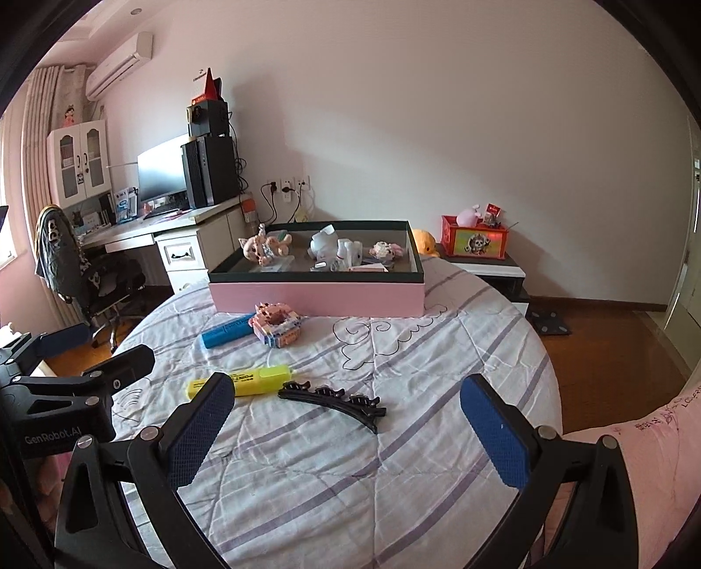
What distance is point column 509, row 145 from the camera at?
A: 211.3 cm B: 106.2 cm C: 53.4 cm
Answer: B
Which is the far one, point column 451, row 490 or point column 431, row 352?
A: point column 431, row 352 B: point column 451, row 490
Answer: A
Estimate the distance from the camera to point column 520, row 156.
A: 153.8 cm B: 107.8 cm
Answer: B
